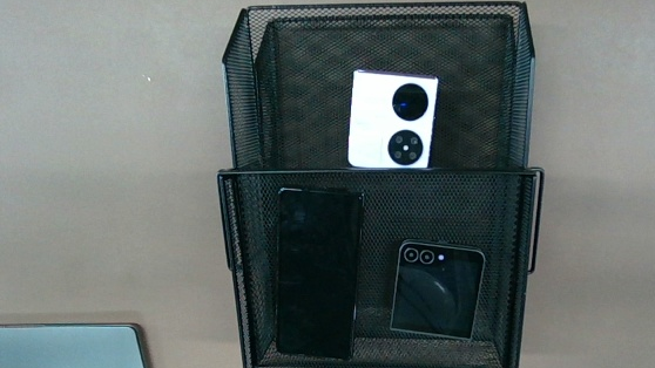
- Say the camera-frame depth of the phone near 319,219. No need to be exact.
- 15 inches
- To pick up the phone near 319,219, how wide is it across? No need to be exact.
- 3 inches
